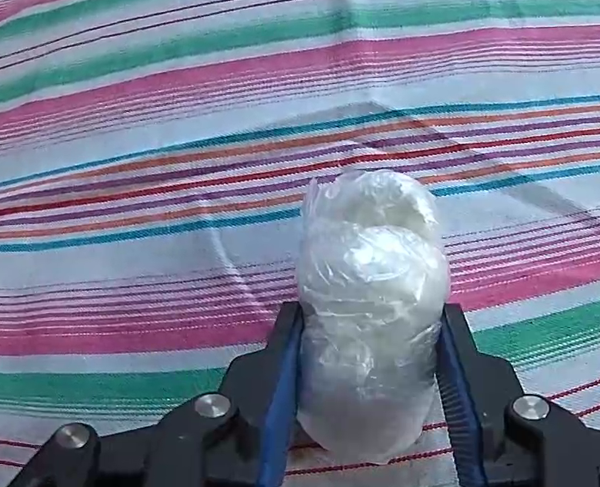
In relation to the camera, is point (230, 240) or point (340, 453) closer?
point (340, 453)

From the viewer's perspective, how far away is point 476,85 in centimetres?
16.1

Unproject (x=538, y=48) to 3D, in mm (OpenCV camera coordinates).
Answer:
(96, -79, 164)

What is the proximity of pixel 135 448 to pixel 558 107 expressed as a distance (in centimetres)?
17.4

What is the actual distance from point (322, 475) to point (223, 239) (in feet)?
0.261

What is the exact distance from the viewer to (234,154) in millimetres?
163

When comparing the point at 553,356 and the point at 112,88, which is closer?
the point at 553,356

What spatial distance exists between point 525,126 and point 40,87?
0.687ft

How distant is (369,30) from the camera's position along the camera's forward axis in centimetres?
17.5

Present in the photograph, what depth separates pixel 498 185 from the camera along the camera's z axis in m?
0.147

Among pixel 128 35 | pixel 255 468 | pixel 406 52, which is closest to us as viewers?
pixel 255 468

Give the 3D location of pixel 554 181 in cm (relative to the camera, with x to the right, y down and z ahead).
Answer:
(8.7, -2.0, 14.5)

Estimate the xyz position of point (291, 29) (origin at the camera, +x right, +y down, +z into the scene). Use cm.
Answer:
(-0.5, -8.7, 17.9)

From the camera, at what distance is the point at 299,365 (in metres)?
0.111

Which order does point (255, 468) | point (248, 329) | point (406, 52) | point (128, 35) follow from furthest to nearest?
point (128, 35), point (406, 52), point (248, 329), point (255, 468)

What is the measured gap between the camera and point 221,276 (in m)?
0.149

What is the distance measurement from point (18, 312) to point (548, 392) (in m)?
0.181

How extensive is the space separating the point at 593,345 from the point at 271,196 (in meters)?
0.115

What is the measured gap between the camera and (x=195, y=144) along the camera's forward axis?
16.6 cm

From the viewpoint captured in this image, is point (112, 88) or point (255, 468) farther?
point (112, 88)

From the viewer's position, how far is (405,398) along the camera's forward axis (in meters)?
0.110

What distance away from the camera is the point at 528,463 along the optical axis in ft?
0.228

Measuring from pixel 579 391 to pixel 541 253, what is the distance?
0.046 metres
